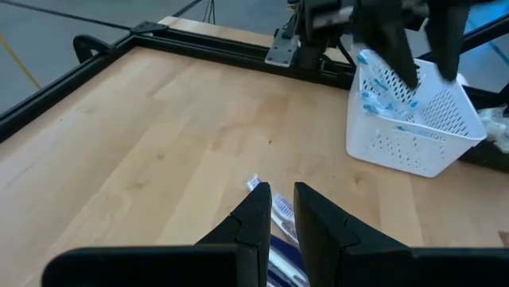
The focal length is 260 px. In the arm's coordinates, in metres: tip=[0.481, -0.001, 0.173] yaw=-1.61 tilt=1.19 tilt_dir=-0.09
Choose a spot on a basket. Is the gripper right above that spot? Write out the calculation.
Basket: at (416, 146)
Going straight down, the gripper lands: below the image
Error right in the image ≈ 0.201 m
Error up in the image ≈ 0.167 m
Image right, in the arm's axes = (cos(yaw), sin(yaw)) = (cos(-1.61), sin(-1.61)) = (-0.039, -0.999)
Image up, in the arm's axes = (-sin(yaw), cos(yaw)) = (0.999, -0.039)
Move = error right × image right + error up × image up = 0.201 × (-0.039, -0.999) + 0.167 × (0.999, -0.039) = (0.159, -0.207) m
Target = tip + move = (0.481, -0.001) + (0.159, -0.207) = (0.640, -0.208) m
Length of the move = √(0.159² + (-0.207)²) = 0.261 m
Lined up (within 0.02 m)? 0.261 ≥ 0.02, so no
